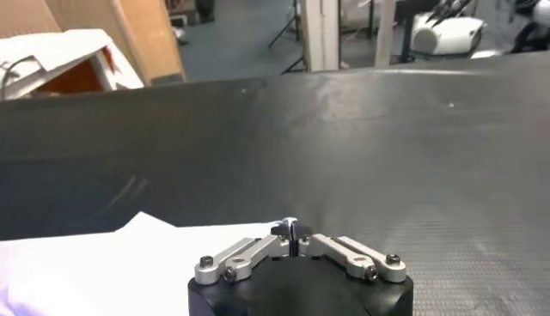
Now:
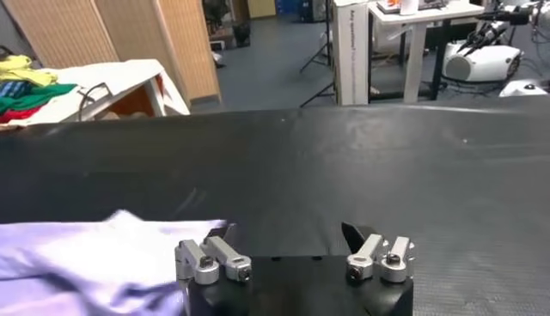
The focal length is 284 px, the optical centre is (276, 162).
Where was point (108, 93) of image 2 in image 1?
[40, 68]
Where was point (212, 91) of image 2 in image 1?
[175, 69]
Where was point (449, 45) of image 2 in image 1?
[416, 17]
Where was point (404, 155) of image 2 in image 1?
[384, 125]
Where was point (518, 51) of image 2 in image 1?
[481, 22]
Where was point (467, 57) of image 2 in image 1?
[433, 30]
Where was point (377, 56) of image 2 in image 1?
[347, 29]
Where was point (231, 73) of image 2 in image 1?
[196, 51]
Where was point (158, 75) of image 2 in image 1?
[105, 48]
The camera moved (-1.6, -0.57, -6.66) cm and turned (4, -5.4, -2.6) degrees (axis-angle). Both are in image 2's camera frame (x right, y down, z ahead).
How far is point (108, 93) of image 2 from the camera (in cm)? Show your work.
Match in image 1: (40, 68)
Lens distortion: small
Without the rotation = (40, 68) rotated by (-4, 5.4, 2.6) degrees = (90, 86)
Disparity in x = 90 − 108 = -18 px
Pixels from centre = 90 − 276 = -186 px
Depth = (focal length × move right − pixels from centre × move ahead) ÷ disparity = (284 × (-1.6) − (-186) × (-6.66)) ÷ (-18) = (-454.4 − 1238.76) ÷ (-18) = -1693.16 ÷ (-18) = 94.1 cm
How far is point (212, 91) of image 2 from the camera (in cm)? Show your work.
Match in image 1: (175, 69)
Lens distortion: small
Without the rotation = (175, 69) rotated by (-4, 5.4, 2.6) degrees = (210, 89)
Disparity in x = 210 − 212 = -2 px, too small to triangulate
Depth by eye ≈ 266.5 cm
